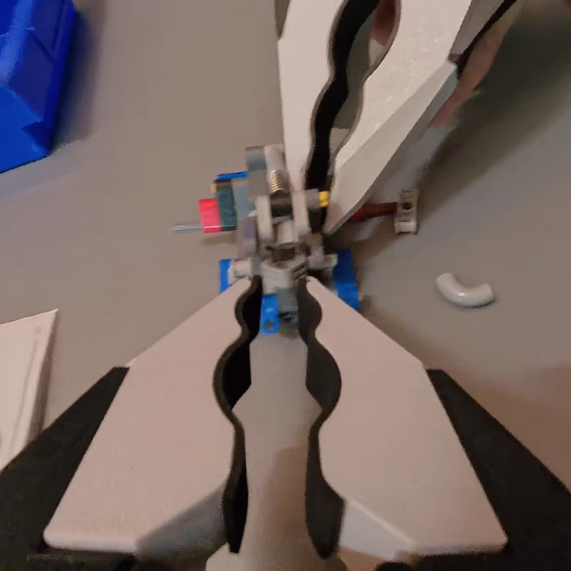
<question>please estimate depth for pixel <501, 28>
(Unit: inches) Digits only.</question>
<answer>6.9</answer>
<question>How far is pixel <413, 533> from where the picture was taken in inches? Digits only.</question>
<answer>2.4</answer>
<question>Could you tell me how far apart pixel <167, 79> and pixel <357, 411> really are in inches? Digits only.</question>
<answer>11.8</answer>
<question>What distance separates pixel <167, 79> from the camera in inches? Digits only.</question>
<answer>12.7</answer>
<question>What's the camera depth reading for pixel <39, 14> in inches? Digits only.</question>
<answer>12.5</answer>
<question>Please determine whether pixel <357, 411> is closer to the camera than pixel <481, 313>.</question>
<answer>Yep.</answer>
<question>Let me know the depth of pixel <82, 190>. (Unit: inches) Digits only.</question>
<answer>11.2</answer>
